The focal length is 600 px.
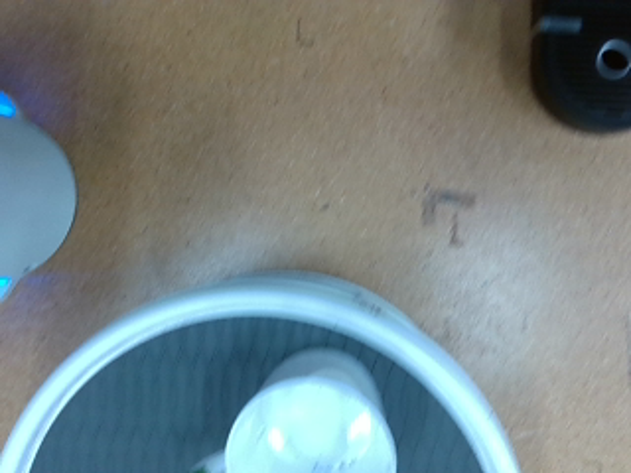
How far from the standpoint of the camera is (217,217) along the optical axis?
1.710 feet

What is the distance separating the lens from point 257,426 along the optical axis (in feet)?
0.847

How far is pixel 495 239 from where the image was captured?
513 mm

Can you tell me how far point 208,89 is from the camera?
525mm

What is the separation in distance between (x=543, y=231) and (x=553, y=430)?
16.6 centimetres

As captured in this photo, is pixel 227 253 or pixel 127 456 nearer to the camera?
pixel 127 456

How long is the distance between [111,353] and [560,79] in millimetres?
391

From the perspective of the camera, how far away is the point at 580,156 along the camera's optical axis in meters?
0.513

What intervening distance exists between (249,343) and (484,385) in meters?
0.253

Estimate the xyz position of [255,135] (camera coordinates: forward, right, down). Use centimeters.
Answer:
(52.3, -6.1, -8.7)

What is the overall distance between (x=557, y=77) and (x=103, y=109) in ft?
1.249

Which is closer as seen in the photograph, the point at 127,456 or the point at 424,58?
the point at 127,456

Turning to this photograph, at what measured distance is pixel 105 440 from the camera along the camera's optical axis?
34.3cm

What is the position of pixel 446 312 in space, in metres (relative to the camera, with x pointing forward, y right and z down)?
(0.512, 0.103, 0.065)

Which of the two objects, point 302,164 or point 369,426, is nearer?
point 369,426

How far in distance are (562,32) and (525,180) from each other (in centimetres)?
12.1

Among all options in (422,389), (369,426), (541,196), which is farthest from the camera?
(541,196)

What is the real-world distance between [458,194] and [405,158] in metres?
0.055

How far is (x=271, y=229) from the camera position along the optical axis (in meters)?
0.519

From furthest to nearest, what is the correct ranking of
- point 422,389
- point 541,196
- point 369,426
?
point 541,196 > point 422,389 > point 369,426

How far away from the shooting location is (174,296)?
1.114 ft

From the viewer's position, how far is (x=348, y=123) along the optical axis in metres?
0.520

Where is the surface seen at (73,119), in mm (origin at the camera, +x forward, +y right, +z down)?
(528, -218, -101)
